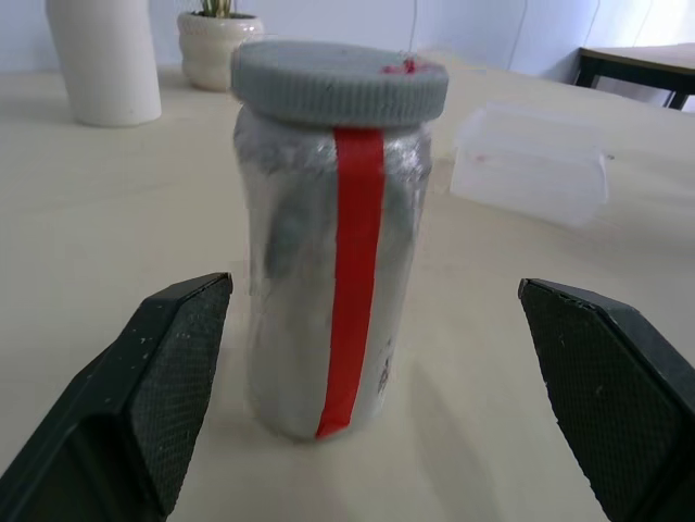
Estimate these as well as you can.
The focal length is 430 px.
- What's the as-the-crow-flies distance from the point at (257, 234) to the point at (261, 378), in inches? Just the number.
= 1.8
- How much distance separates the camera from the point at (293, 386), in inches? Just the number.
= 4.7
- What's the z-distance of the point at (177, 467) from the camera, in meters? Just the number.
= 0.070
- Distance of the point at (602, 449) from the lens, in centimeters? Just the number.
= 7.0
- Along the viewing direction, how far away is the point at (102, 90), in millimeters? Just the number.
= 346
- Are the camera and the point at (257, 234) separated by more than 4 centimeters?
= yes
